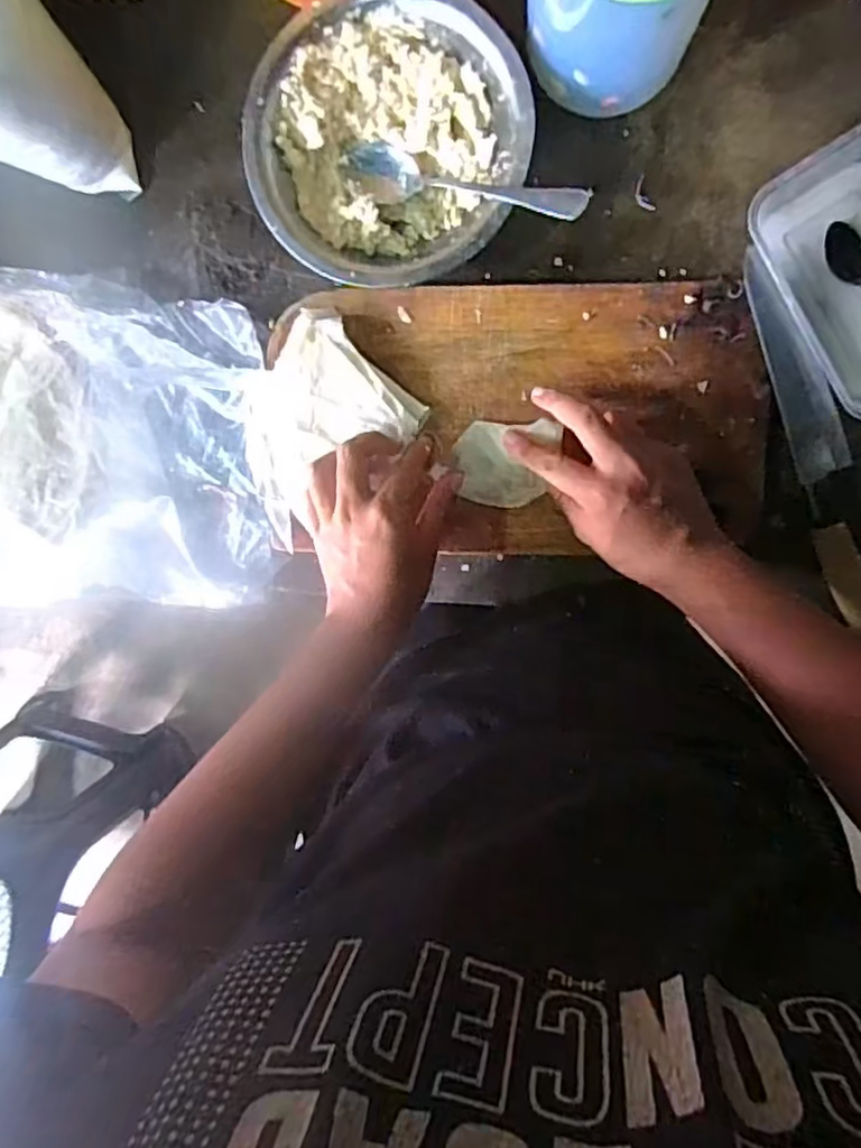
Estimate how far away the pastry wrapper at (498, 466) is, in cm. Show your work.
Edges: (453, 446), (560, 446)
Physical size across the view ≈ 7.8 cm
Apparent size = 560 − 453 = 107 px
Focal length ≈ 700 px
Distance from the camera = focal length × physical size / apparent size = 700 × 7.8 / 107 = 51.0 cm
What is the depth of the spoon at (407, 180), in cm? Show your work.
Edges: (344, 162), (581, 217)
Physical size across the view ≈ 16.5 cm
Apparent size = √((581 − 344)² + (217 − 162)²) = 243 px
Distance from the camera = focal length × physical size / apparent size = 700 × 16.5 / 243 = 47.5 cm
